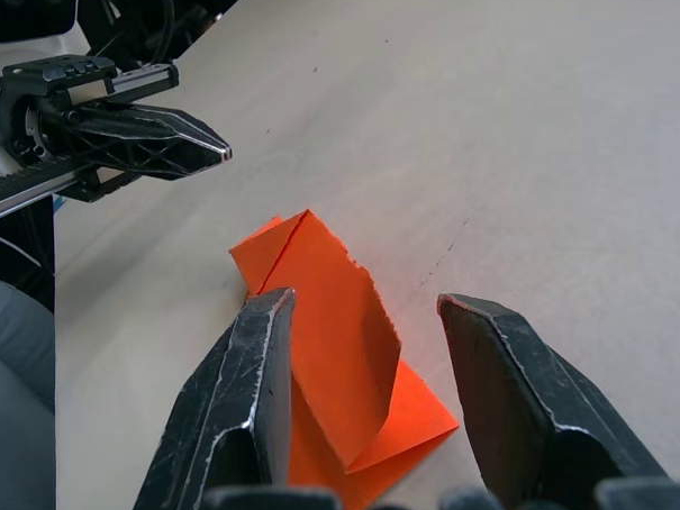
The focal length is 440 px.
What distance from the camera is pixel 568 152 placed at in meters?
0.159

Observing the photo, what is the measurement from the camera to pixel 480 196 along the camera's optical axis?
0.555 feet

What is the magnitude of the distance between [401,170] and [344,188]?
30 millimetres

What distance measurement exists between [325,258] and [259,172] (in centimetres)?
13.0

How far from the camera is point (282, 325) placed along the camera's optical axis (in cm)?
8.4

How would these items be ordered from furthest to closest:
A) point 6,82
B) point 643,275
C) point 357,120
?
point 357,120
point 6,82
point 643,275

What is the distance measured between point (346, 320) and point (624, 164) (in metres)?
0.106

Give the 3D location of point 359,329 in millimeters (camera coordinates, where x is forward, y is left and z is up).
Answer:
(131, -6, -22)

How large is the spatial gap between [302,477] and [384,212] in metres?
0.110

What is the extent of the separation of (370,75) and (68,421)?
0.245m

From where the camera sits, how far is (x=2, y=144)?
0.193 m

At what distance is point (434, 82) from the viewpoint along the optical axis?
0.228 m

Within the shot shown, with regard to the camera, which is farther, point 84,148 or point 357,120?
point 357,120

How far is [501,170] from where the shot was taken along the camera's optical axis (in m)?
0.171

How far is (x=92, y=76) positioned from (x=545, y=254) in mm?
199

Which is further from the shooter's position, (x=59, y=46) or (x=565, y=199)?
(x=59, y=46)

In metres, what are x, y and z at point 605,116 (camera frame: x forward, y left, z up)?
(0.159, -0.098, 0.051)

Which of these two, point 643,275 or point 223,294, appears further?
point 223,294

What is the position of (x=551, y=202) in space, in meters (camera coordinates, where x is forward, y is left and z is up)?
(0.151, -0.073, 0.018)

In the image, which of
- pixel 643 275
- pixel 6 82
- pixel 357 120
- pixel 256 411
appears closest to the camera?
pixel 256 411

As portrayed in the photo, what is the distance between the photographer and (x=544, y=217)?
0.150m

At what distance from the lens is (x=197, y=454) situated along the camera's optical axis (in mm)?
57

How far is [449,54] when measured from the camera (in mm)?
235
